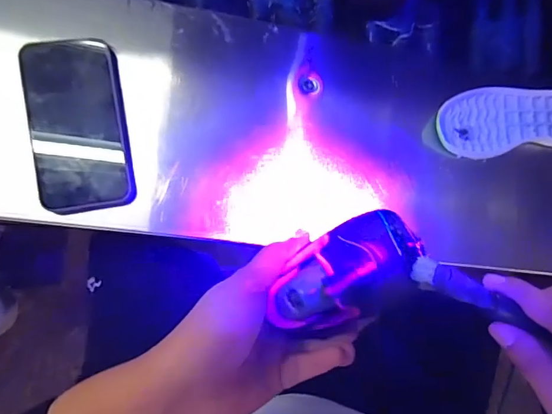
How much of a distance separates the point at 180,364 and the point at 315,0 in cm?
45.5

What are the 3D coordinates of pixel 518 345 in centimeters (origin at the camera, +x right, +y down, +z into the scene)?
(15.0, 8.6, 24.3)

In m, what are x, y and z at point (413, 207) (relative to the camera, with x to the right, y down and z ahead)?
(0.313, 0.000, 0.935)

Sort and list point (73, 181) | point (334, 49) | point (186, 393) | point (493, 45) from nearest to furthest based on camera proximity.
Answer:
1. point (186, 393)
2. point (73, 181)
3. point (493, 45)
4. point (334, 49)

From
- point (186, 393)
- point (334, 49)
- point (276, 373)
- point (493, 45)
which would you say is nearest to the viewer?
point (186, 393)

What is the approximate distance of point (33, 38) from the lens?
0.482 meters

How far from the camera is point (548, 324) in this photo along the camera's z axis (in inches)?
9.04

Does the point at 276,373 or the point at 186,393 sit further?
the point at 276,373

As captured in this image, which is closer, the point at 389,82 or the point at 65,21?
the point at 65,21

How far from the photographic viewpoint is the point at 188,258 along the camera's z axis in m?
0.635

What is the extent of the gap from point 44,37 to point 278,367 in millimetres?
402

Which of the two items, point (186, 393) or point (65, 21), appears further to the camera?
point (65, 21)

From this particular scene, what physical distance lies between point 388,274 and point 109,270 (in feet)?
1.500

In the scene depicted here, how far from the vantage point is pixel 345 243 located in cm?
24.1

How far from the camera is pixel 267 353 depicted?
0.302 m

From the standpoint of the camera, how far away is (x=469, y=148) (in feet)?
1.541

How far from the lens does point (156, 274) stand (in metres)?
0.626

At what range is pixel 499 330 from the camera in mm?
251

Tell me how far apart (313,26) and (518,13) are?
0.280 metres

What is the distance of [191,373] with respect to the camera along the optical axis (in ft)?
0.838

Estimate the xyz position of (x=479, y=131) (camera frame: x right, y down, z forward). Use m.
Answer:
(0.239, -0.090, 0.472)

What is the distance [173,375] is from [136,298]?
1.259 ft

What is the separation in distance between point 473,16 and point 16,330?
4.055 ft
